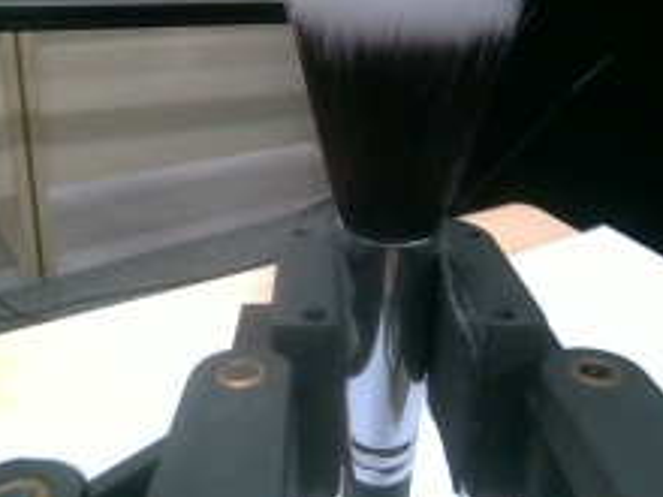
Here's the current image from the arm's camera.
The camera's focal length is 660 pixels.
Of the point at [128, 483] and the point at [296, 121], the one sitting further away is the point at [296, 121].
Looking through the camera, the makeup brush at [402, 125] is about 7.8 cm away.
Of the point at [559, 191] and the point at [507, 311], the lower depth value goes to the point at [507, 311].
